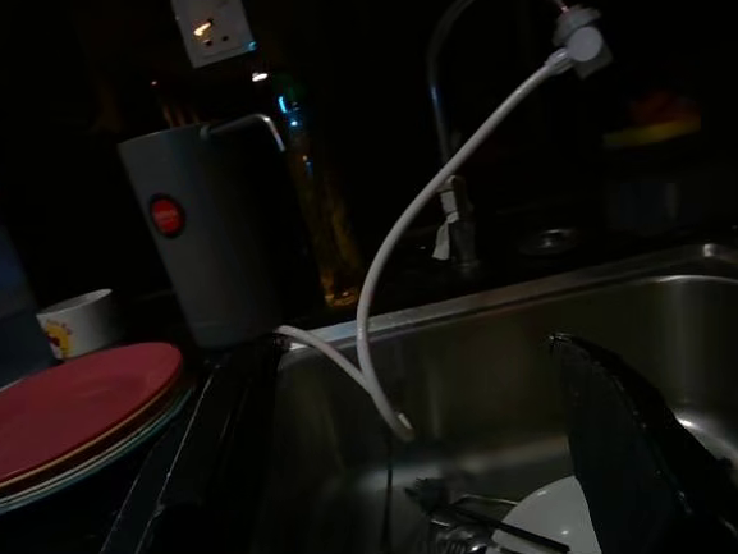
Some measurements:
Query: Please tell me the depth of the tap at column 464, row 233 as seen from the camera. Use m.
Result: 0.600 m
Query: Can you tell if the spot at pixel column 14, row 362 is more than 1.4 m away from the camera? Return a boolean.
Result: false
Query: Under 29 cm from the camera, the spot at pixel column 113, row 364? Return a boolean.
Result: false
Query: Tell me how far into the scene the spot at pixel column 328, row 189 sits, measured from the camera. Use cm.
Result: 60.3 cm
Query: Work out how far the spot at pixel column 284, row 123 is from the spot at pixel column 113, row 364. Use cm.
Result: 31.6 cm
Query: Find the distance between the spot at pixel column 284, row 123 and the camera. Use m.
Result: 0.586 m
